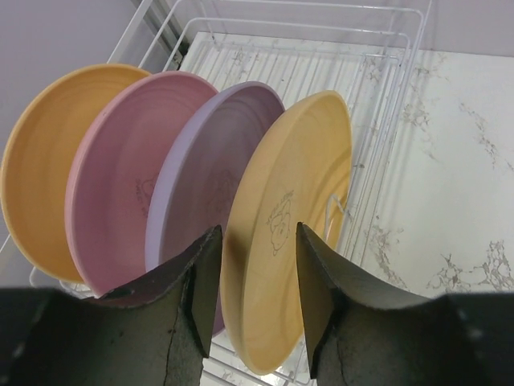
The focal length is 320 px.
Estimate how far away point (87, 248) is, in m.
0.205
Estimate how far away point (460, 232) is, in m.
0.306
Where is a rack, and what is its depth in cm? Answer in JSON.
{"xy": [302, 47], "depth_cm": 42.9}
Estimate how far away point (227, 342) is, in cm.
32.3
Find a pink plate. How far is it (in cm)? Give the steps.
Position in the image: (125, 145)
Edge pixels: (84, 279), (166, 72)
Size in the image = √((166 - 84)² + (279 - 72)²) = 223 px
True size ≈ 15.7 cm
Distance = focal length · true size / size in the image = 320 · 15.7 / 223 = 22.5 cm
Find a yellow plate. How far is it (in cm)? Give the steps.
Position in the image: (46, 134)
Edge pixels: (29, 260), (91, 66)
Size in the image = √((91 - 29)² + (260 - 66)²) = 204 px
True size ≈ 15.4 cm
Distance = focal length · true size / size in the image = 320 · 15.4 / 204 = 24.2 cm
